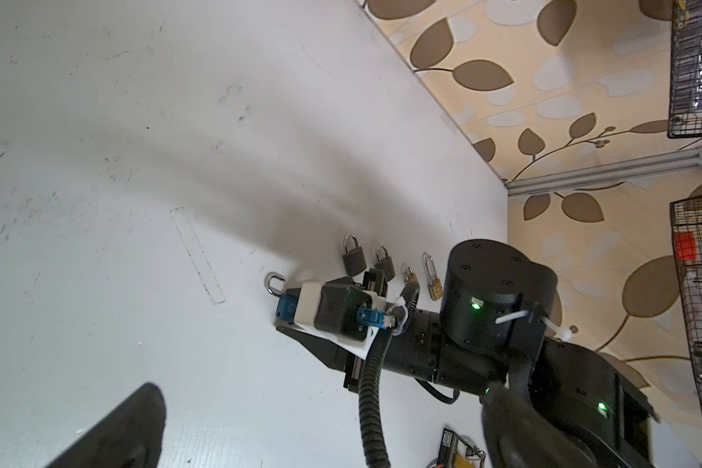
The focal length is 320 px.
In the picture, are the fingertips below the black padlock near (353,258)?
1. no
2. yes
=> 2
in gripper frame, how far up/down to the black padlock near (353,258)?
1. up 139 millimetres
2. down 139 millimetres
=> 2
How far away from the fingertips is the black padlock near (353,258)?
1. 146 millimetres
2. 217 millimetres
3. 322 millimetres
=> 3
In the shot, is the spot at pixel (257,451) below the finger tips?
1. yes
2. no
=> 1
